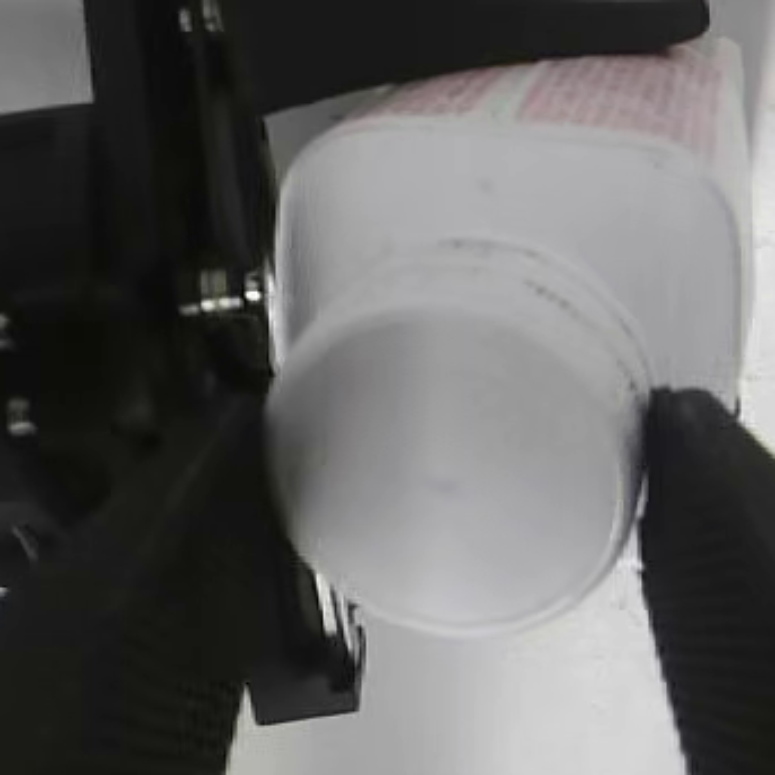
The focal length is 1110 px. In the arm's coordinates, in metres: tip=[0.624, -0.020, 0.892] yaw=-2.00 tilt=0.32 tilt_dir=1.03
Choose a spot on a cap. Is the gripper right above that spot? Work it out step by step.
Cap: pixel (448, 471)
Spot straight below the gripper: (459, 475)
Gap right in the image ~ 0.003 m
Gap up in the image ~ 0.010 m
Image right, in the arm's axes = (cos(yaw), sin(yaw)) = (cos(-2.00), sin(-2.00)) = (-0.416, -0.909)
Image up, in the arm's axes = (-sin(yaw), cos(yaw)) = (0.909, -0.416)
Move = gap right * image right + gap up * image up = 0.003 * (-0.416, -0.909) + 0.010 * (0.909, -0.416) = (0.008, -0.007) m
Goal = tip + move = (0.624, -0.020) + (0.008, -0.007) = (0.632, -0.027) m
Length of the move = sqrt(0.008**2 + (-0.007)**2) = 0.011 m
Lined up (within 0.02 m)? 0.011 < 0.02, so yes
